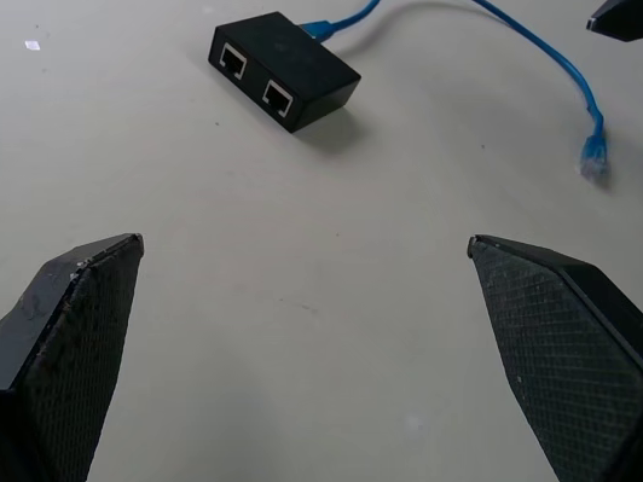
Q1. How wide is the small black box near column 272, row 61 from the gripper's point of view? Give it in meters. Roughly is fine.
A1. 0.06 meters

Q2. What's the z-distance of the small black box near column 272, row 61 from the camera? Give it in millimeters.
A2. 205 millimeters

